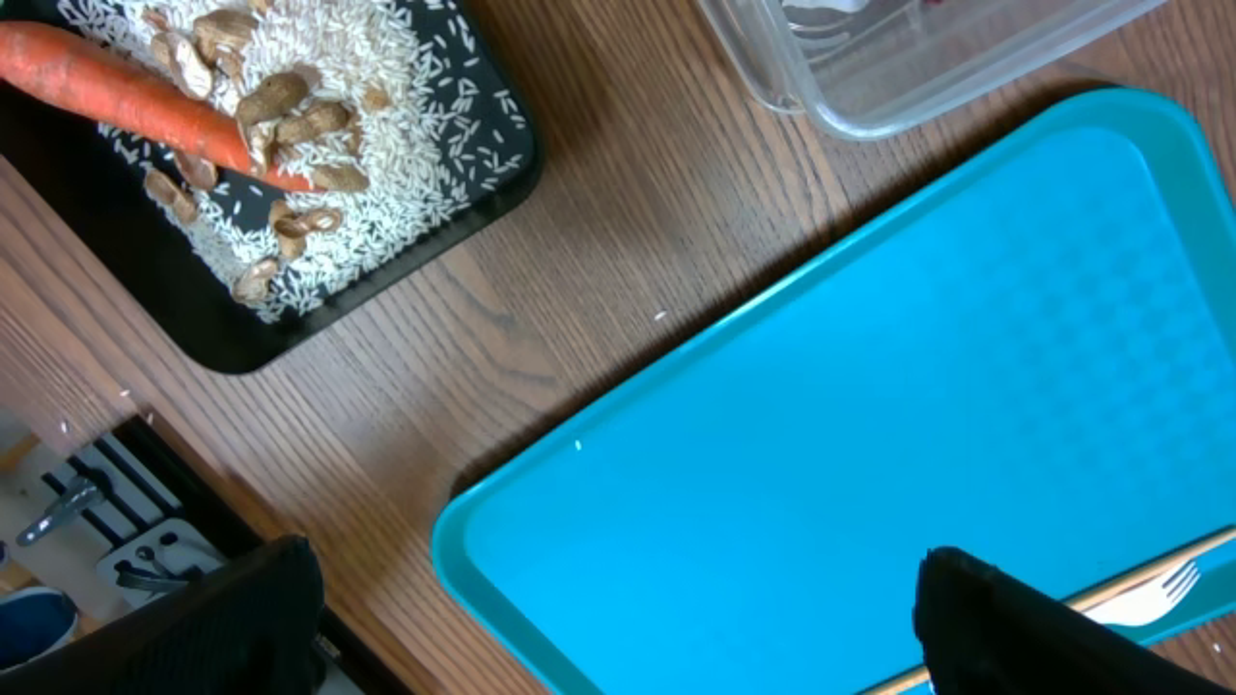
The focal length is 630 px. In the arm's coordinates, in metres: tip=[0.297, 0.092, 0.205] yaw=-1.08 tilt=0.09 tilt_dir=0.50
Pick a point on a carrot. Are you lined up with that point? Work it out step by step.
Carrot: pixel (53, 64)
Spot straight below the gripper: (620, 259)
Error right in the picture ≈ -0.224 m
Error up in the picture ≈ 0.082 m
Picture right, in the arm's axes = (cos(yaw), sin(yaw)) = (cos(-1.08), sin(-1.08)) = (0.471, -0.882)
Picture up, in the arm's axes = (-sin(yaw), cos(yaw)) = (0.882, 0.471)
Move = error right × picture right + error up × picture up = -0.224 × (0.471, -0.882) + 0.082 × (0.882, 0.471) = (-0.033, 0.236) m
Target = tip + move = (0.297, 0.092) + (-0.033, 0.236) = (0.264, 0.328) m
Length of the move = √((-0.033)² + 0.236²) = 0.238 m
Lined up (within 0.02 m)? 0.238 ≥ 0.02, so no
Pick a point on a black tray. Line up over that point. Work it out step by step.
Black tray: pixel (53, 145)
Spot straight below the gripper: (620, 259)
Error right in the picture ≈ -0.250 m
Error up in the picture ≈ 0.051 m
Picture right, in the arm's axes = (cos(yaw), sin(yaw)) = (cos(-1.08), sin(-1.08)) = (0.471, -0.882)
Picture up, in the arm's axes = (-sin(yaw), cos(yaw)) = (0.882, 0.471)
Move = error right × picture right + error up × picture up = -0.250 × (0.471, -0.882) + 0.051 × (0.882, 0.471) = (-0.073, 0.245) m
Target = tip + move = (0.297, 0.092) + (-0.073, 0.245) = (0.224, 0.337) m
Length of the move = √((-0.073)² + 0.245²) = 0.256 m
Already lined up (within 0.02 m)? 0.256 ≥ 0.02, so no
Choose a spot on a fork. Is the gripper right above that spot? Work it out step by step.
Fork: pixel (1148, 601)
Spot straight below the gripper: (620, 259)
Error right in the picture ≈ 0.299 m
Error up in the picture ≈ -0.190 m
Picture right, in the arm's axes = (cos(yaw), sin(yaw)) = (cos(-1.08), sin(-1.08)) = (0.471, -0.882)
Picture up, in the arm's axes = (-sin(yaw), cos(yaw)) = (0.882, 0.471)
Move = error right × picture right + error up × picture up = 0.299 × (0.471, -0.882) + (-0.190) × (0.882, 0.471) = (-0.027, -0.353) m
Target = tip + move = (0.297, 0.092) + (-0.027, -0.353) = (0.270, -0.261) m
Length of the move = √((-0.027)² + (-0.353)²) = 0.354 m
Lined up (within 0.02 m)? 0.354 ≥ 0.02, so no
